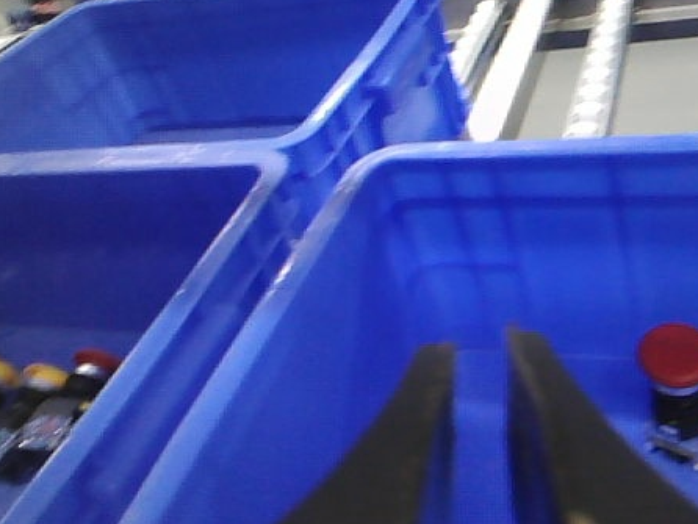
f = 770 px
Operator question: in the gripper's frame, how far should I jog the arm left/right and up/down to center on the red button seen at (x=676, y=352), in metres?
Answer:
Right 0.102 metres; down 0.144 metres
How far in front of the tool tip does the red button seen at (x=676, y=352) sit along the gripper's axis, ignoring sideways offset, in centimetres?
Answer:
23.7 centimetres
